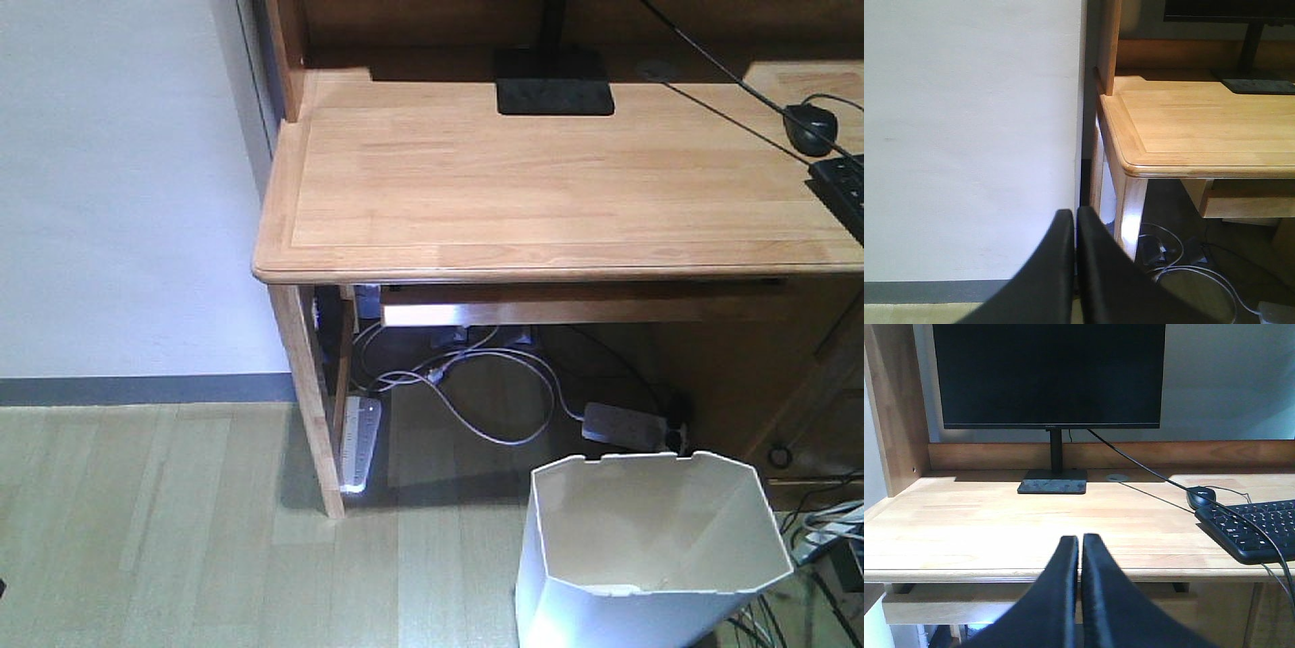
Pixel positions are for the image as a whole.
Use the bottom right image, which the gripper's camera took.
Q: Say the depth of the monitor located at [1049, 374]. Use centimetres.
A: Around 82.8 centimetres.
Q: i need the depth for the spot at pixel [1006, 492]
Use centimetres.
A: I'd say 84.9 centimetres.
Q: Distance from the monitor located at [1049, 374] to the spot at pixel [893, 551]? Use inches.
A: Around 20.3 inches.
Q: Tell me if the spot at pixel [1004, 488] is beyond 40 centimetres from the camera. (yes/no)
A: yes
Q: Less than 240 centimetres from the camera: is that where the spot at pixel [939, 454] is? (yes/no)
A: yes
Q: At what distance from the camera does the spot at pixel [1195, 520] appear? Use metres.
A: The camera is 0.710 metres from the spot at pixel [1195, 520].
